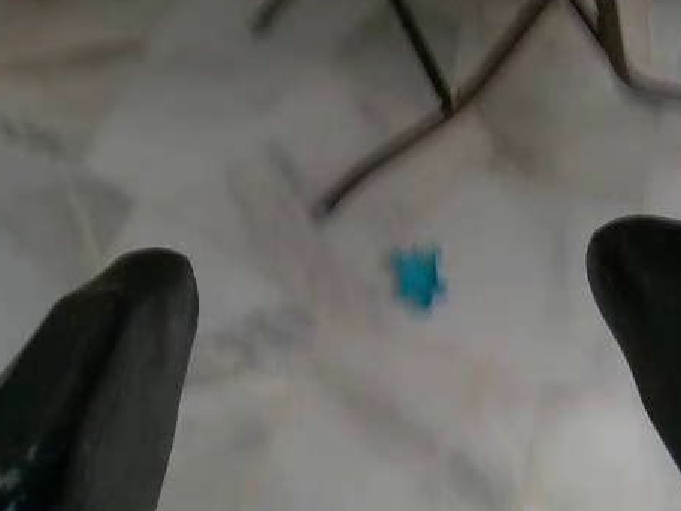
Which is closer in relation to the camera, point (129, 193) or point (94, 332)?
point (94, 332)

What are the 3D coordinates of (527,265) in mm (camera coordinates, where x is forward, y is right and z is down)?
(820, 256, 14)

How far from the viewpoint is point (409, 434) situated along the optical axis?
71.9 cm

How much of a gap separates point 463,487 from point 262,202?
47.9 cm

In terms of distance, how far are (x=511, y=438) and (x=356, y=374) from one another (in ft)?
0.668

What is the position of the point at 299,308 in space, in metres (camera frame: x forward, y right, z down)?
(0.810, -0.055, 0.073)

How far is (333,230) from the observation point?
0.863 m

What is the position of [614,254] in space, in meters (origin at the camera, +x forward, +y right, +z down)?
(0.099, 0.045, 0.000)

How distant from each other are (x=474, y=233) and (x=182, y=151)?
1.512 feet

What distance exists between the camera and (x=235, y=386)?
763mm

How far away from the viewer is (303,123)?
0.955 metres

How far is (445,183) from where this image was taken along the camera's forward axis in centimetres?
88.9

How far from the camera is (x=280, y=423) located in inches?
28.96

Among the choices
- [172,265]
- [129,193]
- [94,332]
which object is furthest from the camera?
[129,193]

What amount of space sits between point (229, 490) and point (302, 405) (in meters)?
0.132

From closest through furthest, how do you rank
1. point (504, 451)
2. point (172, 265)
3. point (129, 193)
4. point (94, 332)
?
point (94, 332) → point (172, 265) → point (504, 451) → point (129, 193)

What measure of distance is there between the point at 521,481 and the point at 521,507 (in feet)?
0.093

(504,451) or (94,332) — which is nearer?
(94,332)

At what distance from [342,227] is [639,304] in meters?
0.781

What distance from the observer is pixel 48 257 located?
2.832 feet

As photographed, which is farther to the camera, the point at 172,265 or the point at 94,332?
the point at 172,265

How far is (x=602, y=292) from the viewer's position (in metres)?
0.100

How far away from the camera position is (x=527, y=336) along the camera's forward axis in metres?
0.772
